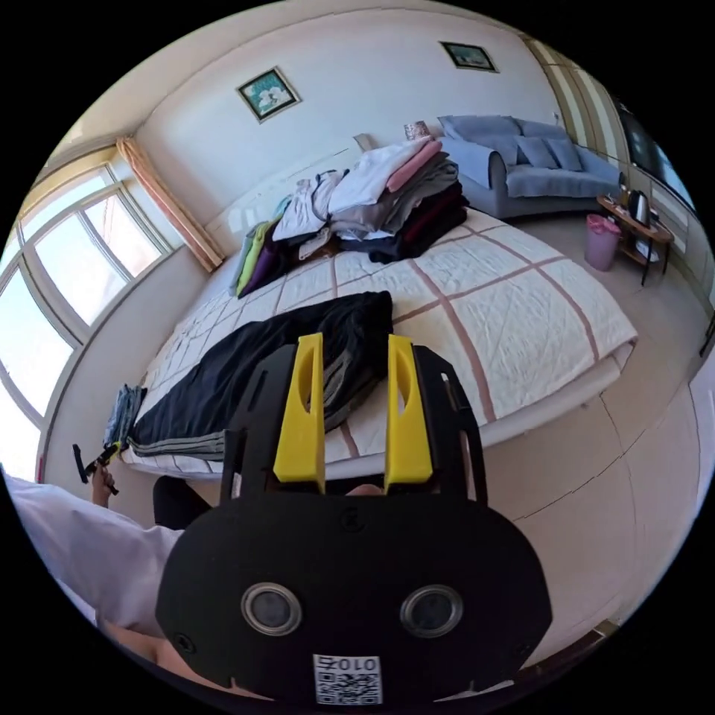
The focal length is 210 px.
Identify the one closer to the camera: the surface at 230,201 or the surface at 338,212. the surface at 338,212
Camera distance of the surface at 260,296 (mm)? 680 mm
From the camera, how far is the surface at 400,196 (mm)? 340 mm
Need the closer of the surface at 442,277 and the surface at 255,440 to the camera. the surface at 255,440
